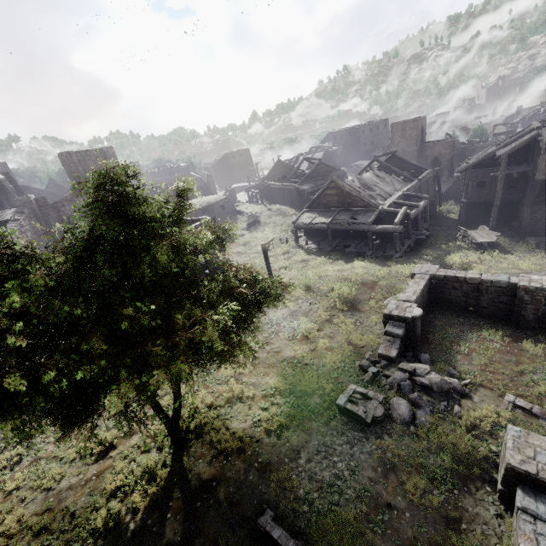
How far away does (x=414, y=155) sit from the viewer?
50875 mm

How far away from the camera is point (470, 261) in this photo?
21.8m

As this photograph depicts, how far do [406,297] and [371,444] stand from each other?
25.7 ft

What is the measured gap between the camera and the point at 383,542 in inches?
287

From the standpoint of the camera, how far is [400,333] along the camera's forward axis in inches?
511

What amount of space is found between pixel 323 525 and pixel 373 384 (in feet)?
19.1

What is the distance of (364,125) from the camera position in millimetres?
62844

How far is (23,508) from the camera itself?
8797 mm

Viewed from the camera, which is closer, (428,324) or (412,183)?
(428,324)

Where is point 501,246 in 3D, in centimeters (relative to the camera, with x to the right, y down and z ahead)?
(1976, -225, 2364)

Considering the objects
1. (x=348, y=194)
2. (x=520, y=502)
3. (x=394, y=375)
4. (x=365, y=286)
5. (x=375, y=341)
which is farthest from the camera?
(x=348, y=194)

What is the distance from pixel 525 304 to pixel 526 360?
3.11m

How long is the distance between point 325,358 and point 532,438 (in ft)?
25.4

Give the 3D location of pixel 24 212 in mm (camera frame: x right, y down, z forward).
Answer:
(-24624, -5955, 27031)

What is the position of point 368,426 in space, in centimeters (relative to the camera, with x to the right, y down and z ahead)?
(353, 564, 1005)

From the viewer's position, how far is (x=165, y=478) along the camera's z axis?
9.15 metres

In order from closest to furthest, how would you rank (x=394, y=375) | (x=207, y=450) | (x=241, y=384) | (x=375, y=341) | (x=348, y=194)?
1. (x=207, y=450)
2. (x=394, y=375)
3. (x=241, y=384)
4. (x=375, y=341)
5. (x=348, y=194)

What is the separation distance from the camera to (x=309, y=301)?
18.3 meters

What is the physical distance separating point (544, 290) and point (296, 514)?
14.8m

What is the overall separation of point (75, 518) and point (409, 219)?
27092 millimetres

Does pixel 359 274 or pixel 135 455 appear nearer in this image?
pixel 135 455

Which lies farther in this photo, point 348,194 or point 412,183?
point 412,183

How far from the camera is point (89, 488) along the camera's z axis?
9.33m
